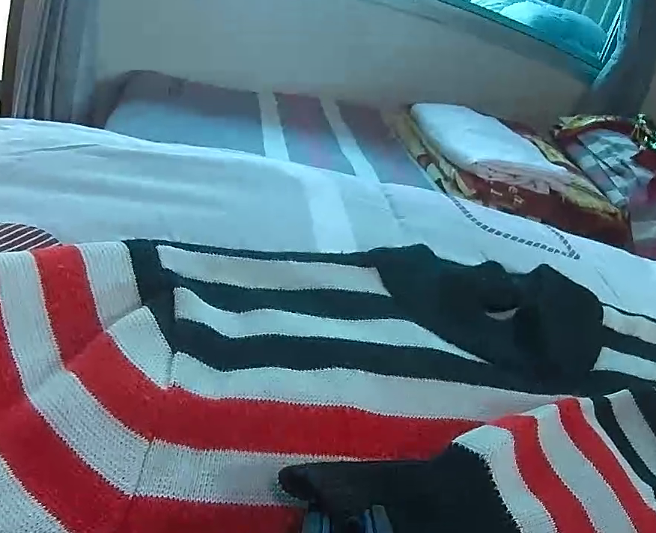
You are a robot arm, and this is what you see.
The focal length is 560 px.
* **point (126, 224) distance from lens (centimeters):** 26
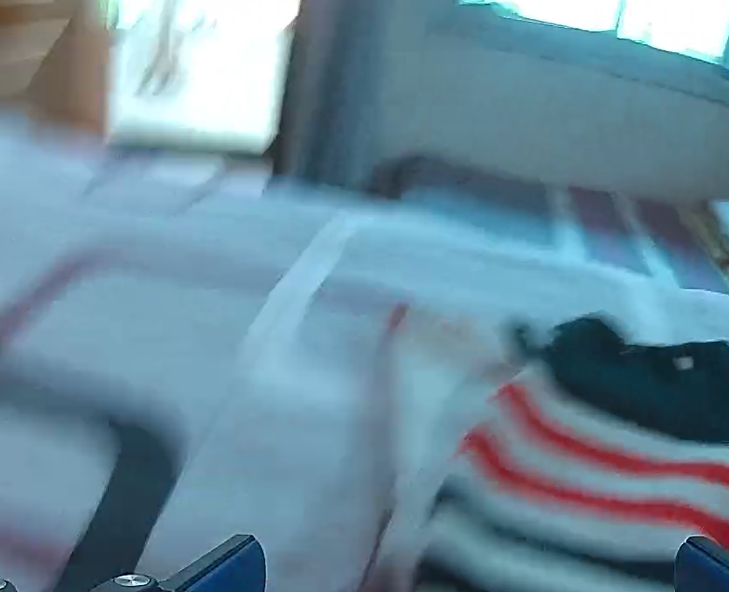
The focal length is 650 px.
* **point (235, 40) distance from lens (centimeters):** 333
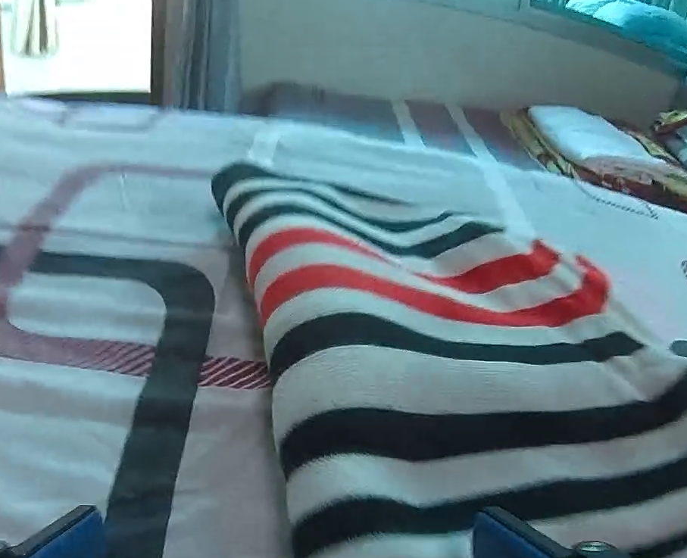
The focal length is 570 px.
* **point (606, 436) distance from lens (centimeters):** 22
